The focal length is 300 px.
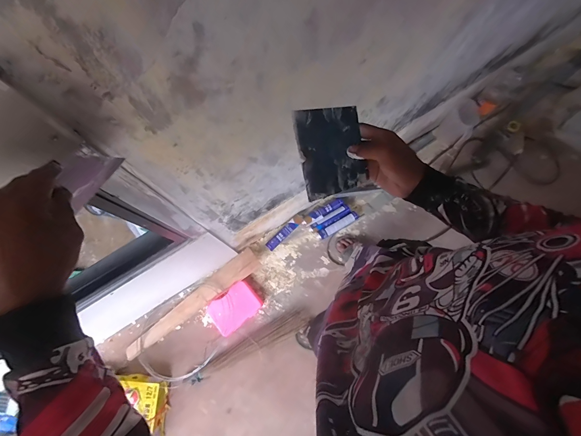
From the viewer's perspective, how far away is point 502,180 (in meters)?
1.66

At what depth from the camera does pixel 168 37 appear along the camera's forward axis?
0.33 metres

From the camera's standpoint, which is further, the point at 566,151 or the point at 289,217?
the point at 566,151

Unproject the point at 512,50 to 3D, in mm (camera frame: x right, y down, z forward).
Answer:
(1015, -765, 1371)

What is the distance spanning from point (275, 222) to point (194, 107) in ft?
3.06

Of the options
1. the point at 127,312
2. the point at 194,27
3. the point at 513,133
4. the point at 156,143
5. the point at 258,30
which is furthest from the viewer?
the point at 513,133

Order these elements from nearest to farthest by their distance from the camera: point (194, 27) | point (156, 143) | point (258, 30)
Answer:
point (194, 27), point (258, 30), point (156, 143)

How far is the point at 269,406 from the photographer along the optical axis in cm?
130.5

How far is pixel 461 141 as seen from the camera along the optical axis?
1.58 meters

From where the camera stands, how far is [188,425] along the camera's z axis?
4.146 feet

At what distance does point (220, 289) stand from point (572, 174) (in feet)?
6.86

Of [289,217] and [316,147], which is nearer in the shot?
[316,147]

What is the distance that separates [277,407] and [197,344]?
448mm

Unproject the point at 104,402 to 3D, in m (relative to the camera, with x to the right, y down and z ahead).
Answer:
(-0.174, 0.172, 0.280)

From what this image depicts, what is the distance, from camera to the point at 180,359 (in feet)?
4.45

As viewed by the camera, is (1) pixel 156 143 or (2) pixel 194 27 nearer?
(2) pixel 194 27

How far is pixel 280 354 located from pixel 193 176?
39.55 inches

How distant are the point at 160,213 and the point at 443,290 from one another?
560 millimetres

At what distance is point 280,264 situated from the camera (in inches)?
56.81

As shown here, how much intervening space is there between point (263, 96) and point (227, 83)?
9.6 cm

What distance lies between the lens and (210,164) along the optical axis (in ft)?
2.01

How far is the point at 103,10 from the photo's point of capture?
27.1cm

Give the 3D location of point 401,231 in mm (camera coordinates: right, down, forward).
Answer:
(550, 66, 1488)
